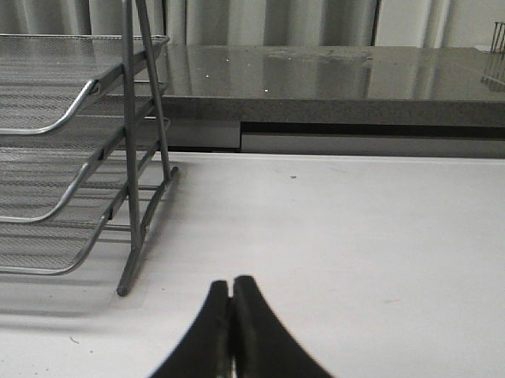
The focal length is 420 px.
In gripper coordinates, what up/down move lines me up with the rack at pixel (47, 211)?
down by 5.6 cm

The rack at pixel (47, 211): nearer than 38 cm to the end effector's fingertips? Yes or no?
yes

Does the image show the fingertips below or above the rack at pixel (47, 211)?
below

